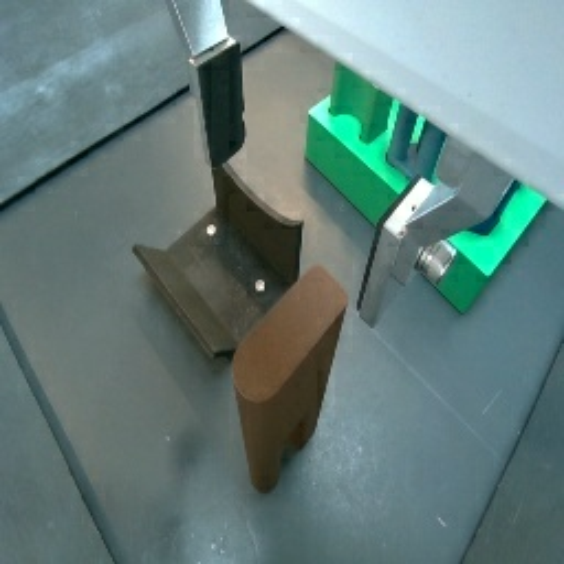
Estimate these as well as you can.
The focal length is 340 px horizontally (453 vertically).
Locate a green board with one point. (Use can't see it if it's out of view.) (x=353, y=155)
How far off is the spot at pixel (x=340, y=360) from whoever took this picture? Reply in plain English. About 31.7 centimetres from the camera.
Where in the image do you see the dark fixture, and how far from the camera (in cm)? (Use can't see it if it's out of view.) (x=217, y=269), 35.1 centimetres
